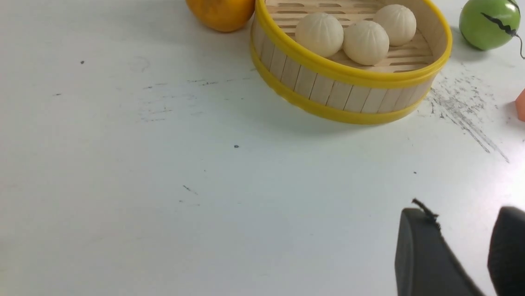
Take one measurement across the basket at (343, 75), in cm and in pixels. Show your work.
Physical size ≈ 19.6 cm
Edges: (255, 14), (440, 69)
Apparent size = √((440 − 255)² + (69 − 14)²) = 193 px
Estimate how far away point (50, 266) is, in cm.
28.6
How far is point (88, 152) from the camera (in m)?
0.349
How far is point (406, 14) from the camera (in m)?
0.471
